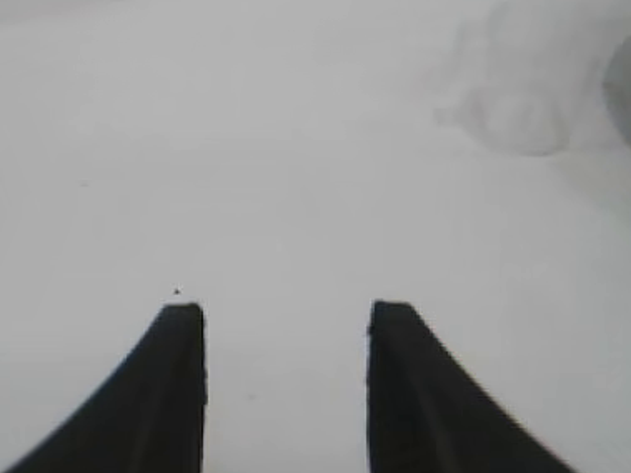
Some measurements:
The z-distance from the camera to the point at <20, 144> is 537 mm.
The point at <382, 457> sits 112 mm from the camera.
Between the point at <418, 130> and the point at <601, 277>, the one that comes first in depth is the point at <601, 277>.
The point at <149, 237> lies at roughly 484 mm from the camera.
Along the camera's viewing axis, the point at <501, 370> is 425 mm out.
